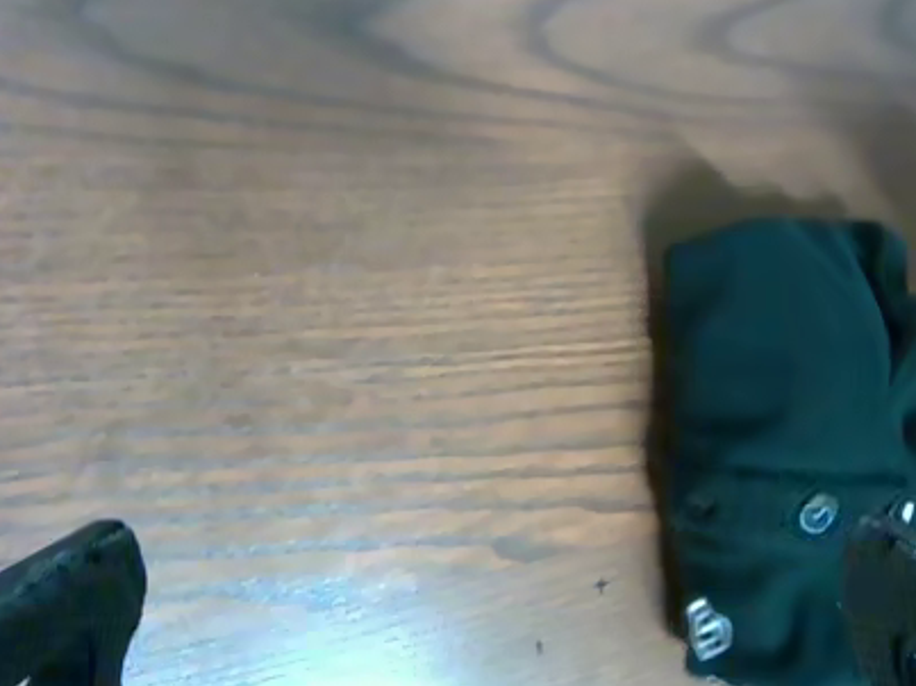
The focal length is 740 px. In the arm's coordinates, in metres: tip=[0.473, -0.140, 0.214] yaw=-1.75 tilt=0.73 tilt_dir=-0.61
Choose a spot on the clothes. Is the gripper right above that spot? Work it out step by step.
Clothes: at (776, 432)
Going straight down, the gripper lands at: (300, 479)
Error right in the picture ~ 0.185 m
Error up in the picture ~ 0.020 m
Picture right, in the arm's axes = (cos(yaw), sin(yaw)) = (cos(-1.75), sin(-1.75)) = (-0.178, -0.984)
Picture up, in the arm's axes = (-sin(yaw), cos(yaw)) = (0.984, -0.178)
Move = error right * picture right + error up * picture up = 0.185 * (-0.178, -0.984) + 0.020 * (0.984, -0.178) = (-0.013, -0.186) m
Goal = tip + move = (0.473, -0.140) + (-0.013, -0.186) = (0.460, -0.326) m
Distance to move = sqrt((-0.013)**2 + (-0.186)**2) = 0.186 m
Lined up (within 0.02 m)? 0.186 >= 0.02, so no
